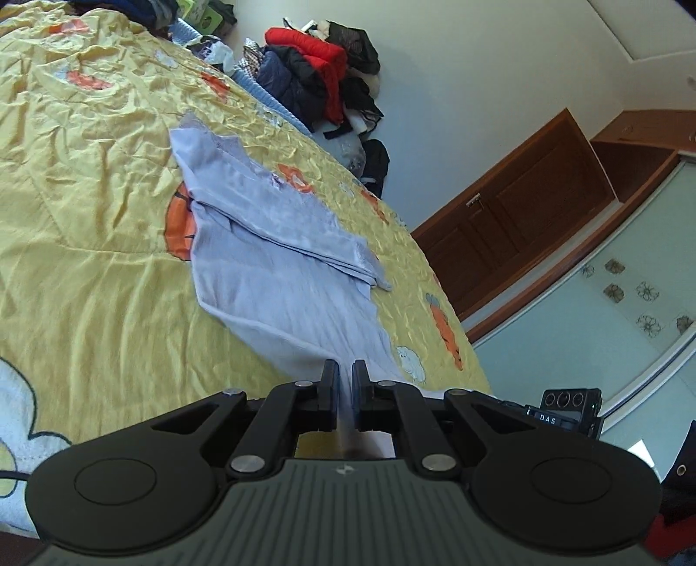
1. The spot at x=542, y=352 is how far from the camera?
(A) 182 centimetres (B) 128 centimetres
(B) 128 centimetres
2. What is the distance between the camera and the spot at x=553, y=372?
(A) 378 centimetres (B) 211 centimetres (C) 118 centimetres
(C) 118 centimetres
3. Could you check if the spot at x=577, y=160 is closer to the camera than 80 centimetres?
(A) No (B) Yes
(A) No
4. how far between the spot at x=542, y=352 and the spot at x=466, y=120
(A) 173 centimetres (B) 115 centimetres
(A) 173 centimetres
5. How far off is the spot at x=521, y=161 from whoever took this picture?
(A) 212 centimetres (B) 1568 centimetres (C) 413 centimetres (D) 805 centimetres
(A) 212 centimetres
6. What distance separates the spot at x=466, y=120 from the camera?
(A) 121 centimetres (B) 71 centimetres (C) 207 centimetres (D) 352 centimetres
(C) 207 centimetres
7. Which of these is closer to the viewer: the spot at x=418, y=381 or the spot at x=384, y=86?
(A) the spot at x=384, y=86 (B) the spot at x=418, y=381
(B) the spot at x=418, y=381
